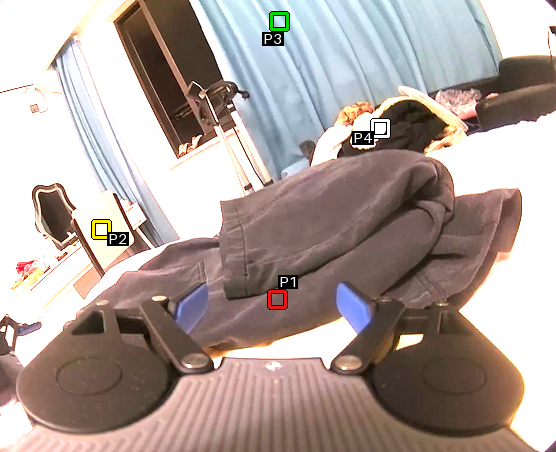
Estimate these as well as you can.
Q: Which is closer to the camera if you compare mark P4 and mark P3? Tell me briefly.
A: The nearer one is mark P4.
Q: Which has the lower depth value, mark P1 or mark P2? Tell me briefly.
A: The nearer one is mark P1.
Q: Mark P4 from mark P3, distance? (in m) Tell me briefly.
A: ~0.874 m
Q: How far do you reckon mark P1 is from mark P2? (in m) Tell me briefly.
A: It comes to 1.272 m.
